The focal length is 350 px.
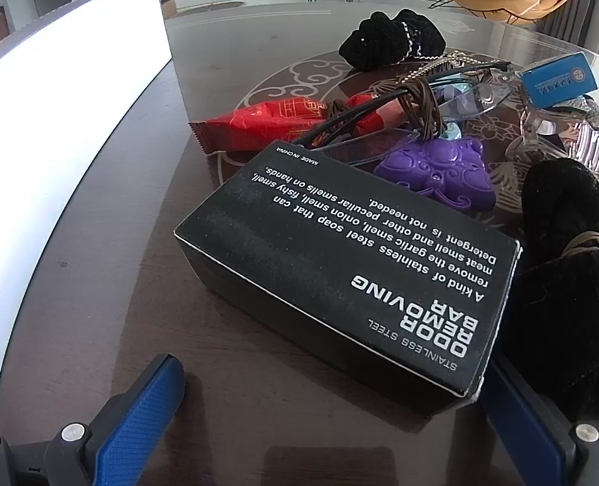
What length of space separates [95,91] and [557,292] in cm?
25.0

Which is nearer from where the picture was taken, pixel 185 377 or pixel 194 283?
pixel 185 377

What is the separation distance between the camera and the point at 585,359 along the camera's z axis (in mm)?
63

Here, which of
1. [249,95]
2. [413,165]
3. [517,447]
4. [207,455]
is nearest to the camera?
[517,447]

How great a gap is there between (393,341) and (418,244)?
27 mm

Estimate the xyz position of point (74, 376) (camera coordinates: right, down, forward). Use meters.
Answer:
(-0.086, 0.049, 0.105)

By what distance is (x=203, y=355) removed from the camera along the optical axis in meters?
0.11

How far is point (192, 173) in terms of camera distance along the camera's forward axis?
16.7 centimetres

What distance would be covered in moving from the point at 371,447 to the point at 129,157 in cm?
19.1

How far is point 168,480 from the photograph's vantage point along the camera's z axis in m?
0.08

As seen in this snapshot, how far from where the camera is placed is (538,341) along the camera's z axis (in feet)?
0.25

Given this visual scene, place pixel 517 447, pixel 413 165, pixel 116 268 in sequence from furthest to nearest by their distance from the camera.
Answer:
1. pixel 116 268
2. pixel 413 165
3. pixel 517 447

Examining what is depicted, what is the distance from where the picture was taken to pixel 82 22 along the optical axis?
151 millimetres

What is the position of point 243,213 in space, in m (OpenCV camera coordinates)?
(-0.016, -0.008, 0.096)

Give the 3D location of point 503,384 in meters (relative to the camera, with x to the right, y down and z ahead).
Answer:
(0.054, 0.038, 0.076)

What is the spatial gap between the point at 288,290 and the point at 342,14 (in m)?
0.37

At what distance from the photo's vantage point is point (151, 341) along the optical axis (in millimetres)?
113

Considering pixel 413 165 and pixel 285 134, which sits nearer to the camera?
pixel 413 165

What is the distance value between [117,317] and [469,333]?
0.12 metres

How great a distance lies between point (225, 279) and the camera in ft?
0.31

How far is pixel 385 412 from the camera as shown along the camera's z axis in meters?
0.09

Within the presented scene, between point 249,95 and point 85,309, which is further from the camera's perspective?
point 249,95
